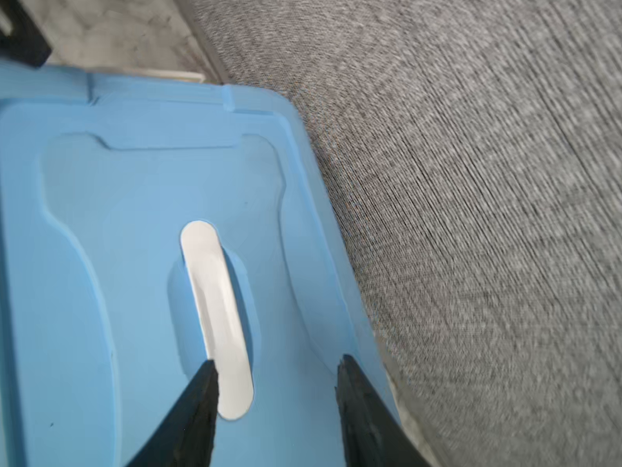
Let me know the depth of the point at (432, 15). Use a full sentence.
In this image, the depth of the point at (432, 15) is roughly 11.2 inches.
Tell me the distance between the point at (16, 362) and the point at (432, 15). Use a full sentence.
distance from the point at (16, 362) to the point at (432, 15) is roughly 16.3 inches
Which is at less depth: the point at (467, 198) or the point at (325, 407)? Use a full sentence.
Comparing the point at (467, 198) and the point at (325, 407), the smaller distance from the camera belongs to the point at (325, 407).
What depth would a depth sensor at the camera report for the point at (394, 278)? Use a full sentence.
The distance from the camera to the point at (394, 278) comes out to 17.9 inches.
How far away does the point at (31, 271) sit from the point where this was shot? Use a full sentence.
The point at (31, 271) sits 4.7 inches from the camera.
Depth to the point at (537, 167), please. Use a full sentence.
From the look of it, the point at (537, 167) is 11.5 inches from the camera.
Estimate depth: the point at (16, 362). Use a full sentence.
Seen from the camera, the point at (16, 362) lies at a depth of 4.4 inches.
